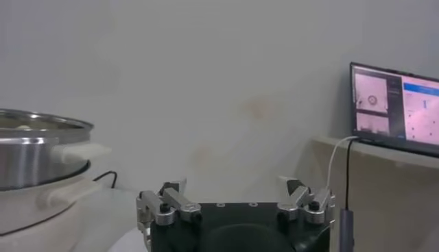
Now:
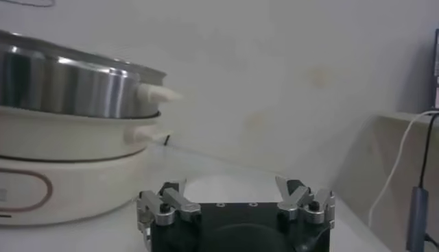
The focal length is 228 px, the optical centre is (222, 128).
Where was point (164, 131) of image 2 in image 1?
[90, 187]
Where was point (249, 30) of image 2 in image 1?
[190, 69]
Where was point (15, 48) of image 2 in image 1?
out of view
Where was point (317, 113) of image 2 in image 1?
[260, 141]
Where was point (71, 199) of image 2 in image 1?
out of view
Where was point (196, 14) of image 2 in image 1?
[138, 56]
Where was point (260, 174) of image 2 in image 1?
hidden
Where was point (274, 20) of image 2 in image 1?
[212, 59]
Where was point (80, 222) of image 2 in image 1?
out of view
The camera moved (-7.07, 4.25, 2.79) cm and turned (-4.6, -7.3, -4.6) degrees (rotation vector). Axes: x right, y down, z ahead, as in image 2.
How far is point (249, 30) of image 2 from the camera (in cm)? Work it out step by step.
Same point in image 1: (190, 69)
Lens distortion: small
Corrected for the turn = (190, 69) rotated by (4.6, 7.3, 4.6) degrees = (224, 48)
Disparity in x = 224 - 249 = -25 px
Pixels from centre = 224 - 222 = 2 px
Depth = (focal length × move right - pixels from centre × move ahead) / disparity = (228 × (-7.07) - 2 × 2.79) / (-25) = (-1611.96 - 5.58) / (-25) = -1617.54 / (-25) = 64.7 cm
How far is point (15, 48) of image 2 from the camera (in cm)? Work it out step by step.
Same point in image 1: out of view, so can't triangulate
Estimated depth ≈ 22.2 cm
